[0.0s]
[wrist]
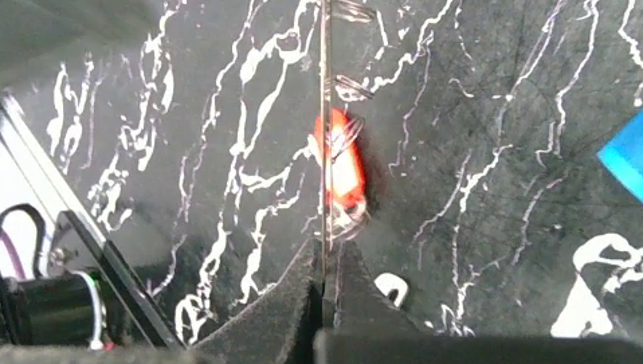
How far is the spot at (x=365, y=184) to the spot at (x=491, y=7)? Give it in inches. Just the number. 3.8
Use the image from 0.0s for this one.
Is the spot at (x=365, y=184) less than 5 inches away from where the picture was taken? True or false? False
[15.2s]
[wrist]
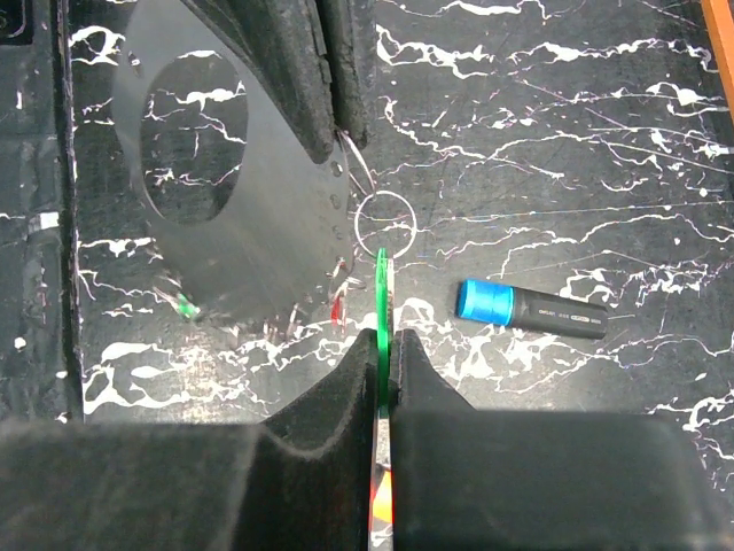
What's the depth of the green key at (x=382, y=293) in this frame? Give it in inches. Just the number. 5.0
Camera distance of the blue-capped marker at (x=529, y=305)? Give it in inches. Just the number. 12.6
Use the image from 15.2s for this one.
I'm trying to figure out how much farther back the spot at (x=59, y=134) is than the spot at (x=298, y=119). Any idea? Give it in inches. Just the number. 8.3
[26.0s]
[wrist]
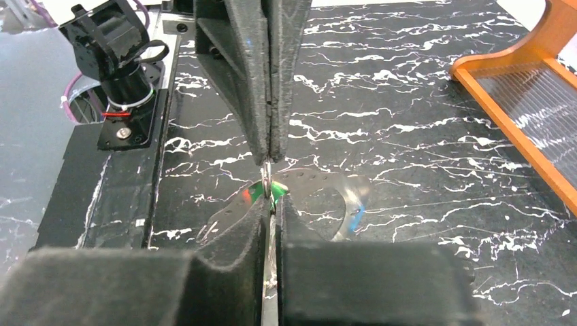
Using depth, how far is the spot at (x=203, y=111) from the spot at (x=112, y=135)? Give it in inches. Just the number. 5.1
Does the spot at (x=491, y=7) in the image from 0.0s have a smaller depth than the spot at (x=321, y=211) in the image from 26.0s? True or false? True
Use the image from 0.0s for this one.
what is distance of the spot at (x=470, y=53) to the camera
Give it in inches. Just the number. 9.2
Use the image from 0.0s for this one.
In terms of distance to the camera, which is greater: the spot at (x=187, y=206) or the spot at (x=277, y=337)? spot at (x=187, y=206)
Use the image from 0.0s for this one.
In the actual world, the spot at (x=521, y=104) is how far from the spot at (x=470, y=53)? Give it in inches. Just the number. 1.2
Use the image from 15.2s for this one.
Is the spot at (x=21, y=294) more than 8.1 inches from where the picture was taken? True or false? True
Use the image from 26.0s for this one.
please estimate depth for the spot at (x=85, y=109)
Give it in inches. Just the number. 17.6
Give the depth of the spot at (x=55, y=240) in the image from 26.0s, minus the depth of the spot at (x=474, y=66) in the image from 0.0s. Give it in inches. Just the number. 3.6
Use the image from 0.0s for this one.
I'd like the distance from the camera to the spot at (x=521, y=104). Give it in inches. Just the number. 8.5
